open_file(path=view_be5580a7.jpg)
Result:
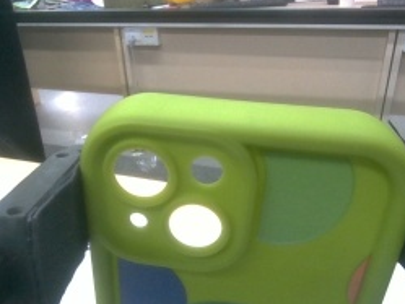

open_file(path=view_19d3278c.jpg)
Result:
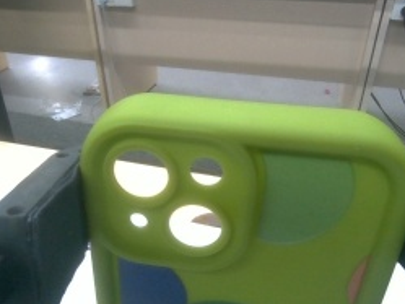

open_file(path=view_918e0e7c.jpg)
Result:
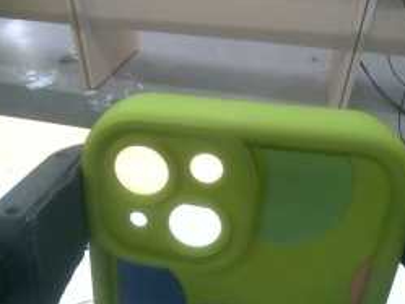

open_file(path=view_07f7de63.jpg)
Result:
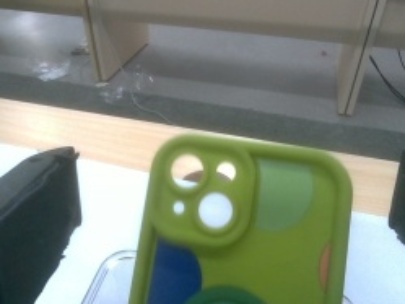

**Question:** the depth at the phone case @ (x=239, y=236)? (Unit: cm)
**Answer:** 13.8 centimeters

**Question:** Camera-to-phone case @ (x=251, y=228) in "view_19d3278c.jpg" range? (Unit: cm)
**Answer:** 8.4 centimeters

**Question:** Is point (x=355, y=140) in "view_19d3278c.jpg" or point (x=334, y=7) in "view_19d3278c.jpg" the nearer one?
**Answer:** point (x=355, y=140) in "view_19d3278c.jpg"

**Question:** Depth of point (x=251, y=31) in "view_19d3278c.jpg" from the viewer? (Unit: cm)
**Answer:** 143.7 centimeters

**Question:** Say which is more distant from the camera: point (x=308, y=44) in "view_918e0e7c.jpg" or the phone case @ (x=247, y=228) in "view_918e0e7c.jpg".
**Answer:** point (x=308, y=44) in "view_918e0e7c.jpg"

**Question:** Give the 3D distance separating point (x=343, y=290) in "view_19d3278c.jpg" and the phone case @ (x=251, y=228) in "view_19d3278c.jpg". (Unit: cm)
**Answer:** 2.9 centimeters

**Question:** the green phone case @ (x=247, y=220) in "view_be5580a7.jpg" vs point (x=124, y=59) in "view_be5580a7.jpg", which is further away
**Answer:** point (x=124, y=59) in "view_be5580a7.jpg"

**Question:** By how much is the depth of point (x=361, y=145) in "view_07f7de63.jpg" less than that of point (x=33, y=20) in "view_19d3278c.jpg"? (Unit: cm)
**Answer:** 24.3 centimeters

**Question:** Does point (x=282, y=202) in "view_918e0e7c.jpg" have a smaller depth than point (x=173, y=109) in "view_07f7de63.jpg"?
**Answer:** yes

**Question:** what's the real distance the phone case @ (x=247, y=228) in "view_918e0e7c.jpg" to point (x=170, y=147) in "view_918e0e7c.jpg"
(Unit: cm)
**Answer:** 2.8 centimeters

